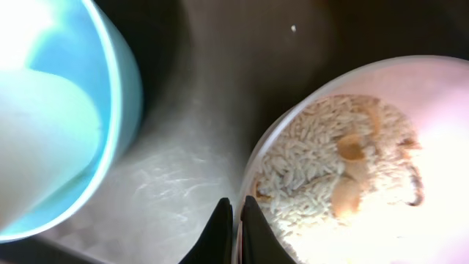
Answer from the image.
### In which direction and by how much should the end effector translate sideways to align with the light blue bowl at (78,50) in centimeters?
8.3cm left

### tcp to the light blue bowl along the approach axis, how far
[centimeters]
6.1cm

